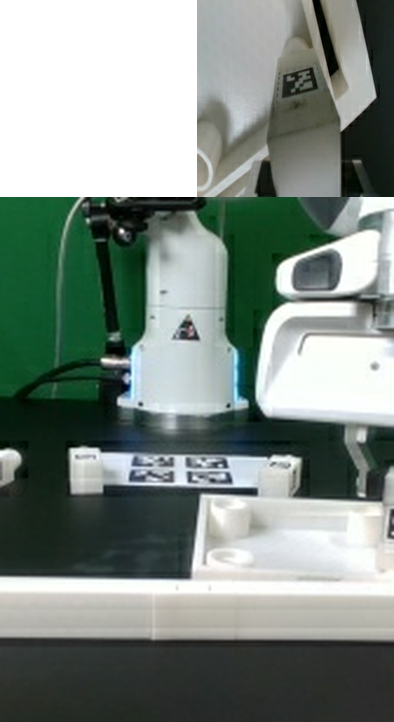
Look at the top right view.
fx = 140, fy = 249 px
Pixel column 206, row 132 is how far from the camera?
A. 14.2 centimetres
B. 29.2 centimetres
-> A.
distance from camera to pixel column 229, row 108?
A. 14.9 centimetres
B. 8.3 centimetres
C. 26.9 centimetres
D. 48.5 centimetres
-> A.
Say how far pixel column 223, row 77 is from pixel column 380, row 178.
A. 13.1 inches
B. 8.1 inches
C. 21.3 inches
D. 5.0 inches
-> B.
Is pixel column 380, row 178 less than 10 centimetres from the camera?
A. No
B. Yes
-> A.
